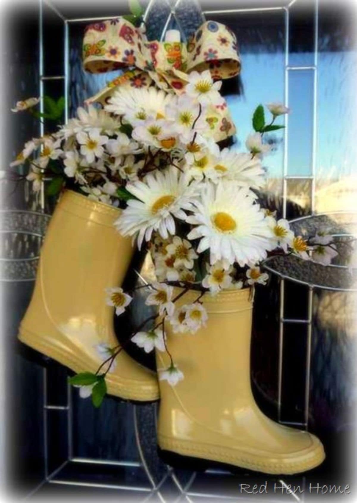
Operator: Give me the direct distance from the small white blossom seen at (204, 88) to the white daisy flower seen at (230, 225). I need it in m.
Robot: I get 0.170 metres.
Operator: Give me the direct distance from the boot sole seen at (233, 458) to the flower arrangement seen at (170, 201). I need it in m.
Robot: I get 0.331 metres.
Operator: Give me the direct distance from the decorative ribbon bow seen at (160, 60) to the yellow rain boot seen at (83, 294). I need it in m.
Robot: I get 0.327 metres.
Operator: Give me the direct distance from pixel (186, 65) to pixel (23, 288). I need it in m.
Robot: I get 0.393 metres.
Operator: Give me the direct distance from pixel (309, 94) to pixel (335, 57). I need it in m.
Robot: I get 0.062 metres.
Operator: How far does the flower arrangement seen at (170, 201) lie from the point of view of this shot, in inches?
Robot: It's roughly 34.8 inches from the lens.
